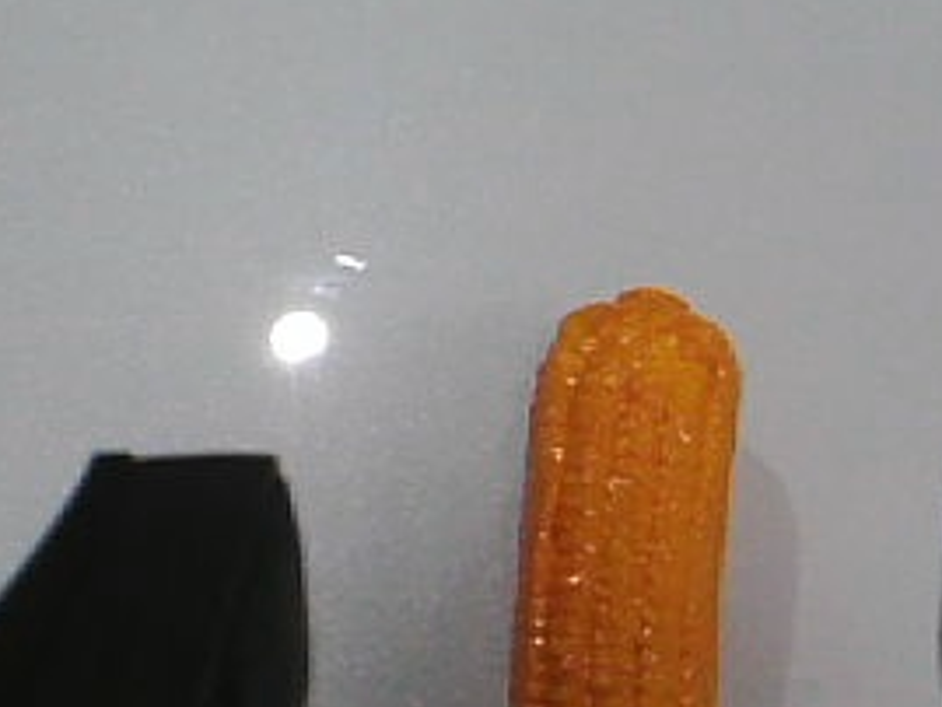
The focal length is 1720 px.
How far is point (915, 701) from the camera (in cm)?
36.2
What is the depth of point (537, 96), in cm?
46.5
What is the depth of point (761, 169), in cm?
44.6
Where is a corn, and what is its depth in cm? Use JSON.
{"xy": [614, 670], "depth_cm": 33.1}
